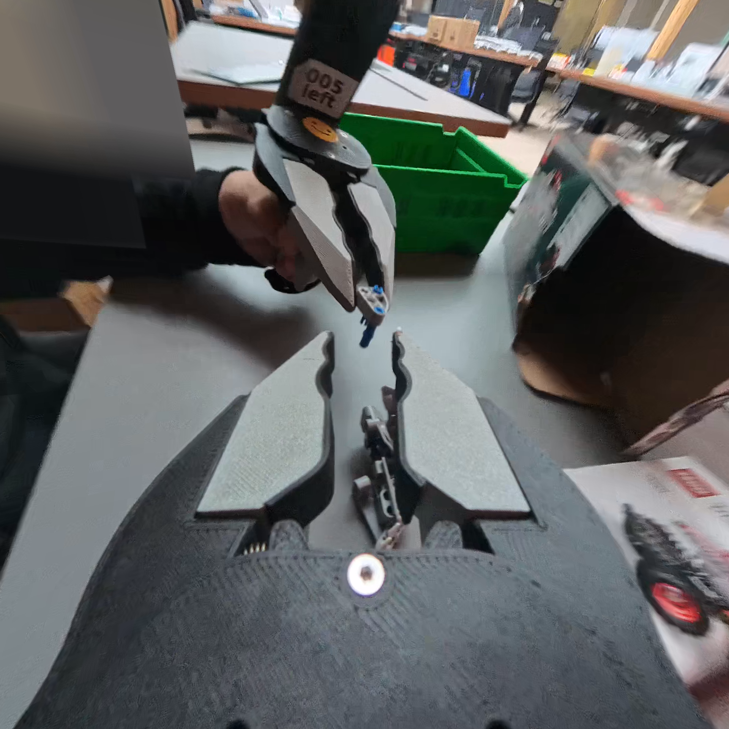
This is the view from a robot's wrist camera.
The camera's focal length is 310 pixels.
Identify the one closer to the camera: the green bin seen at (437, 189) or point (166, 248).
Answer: point (166, 248)
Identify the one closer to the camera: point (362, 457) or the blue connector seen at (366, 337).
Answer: blue connector seen at (366, 337)
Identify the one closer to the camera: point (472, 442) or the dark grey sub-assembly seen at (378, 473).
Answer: point (472, 442)
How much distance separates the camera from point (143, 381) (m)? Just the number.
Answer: 0.232
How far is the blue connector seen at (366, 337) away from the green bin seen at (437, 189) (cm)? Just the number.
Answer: 27.0
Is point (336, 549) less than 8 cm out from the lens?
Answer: No.
